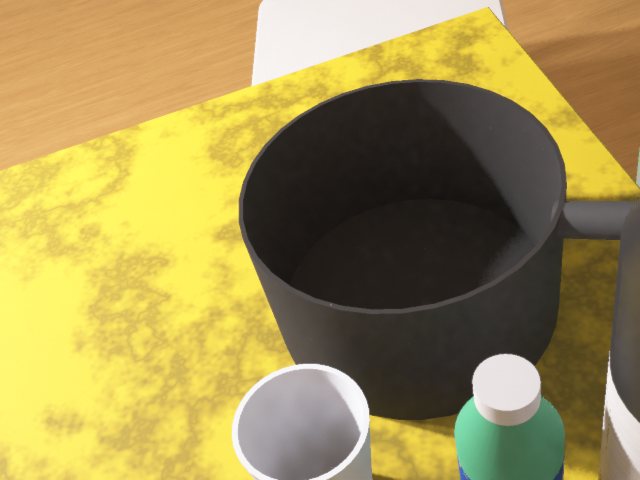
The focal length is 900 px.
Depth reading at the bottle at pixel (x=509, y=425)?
About 0.406 meters.
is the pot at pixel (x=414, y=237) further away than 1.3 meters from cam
No.
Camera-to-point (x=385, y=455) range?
About 0.557 meters.
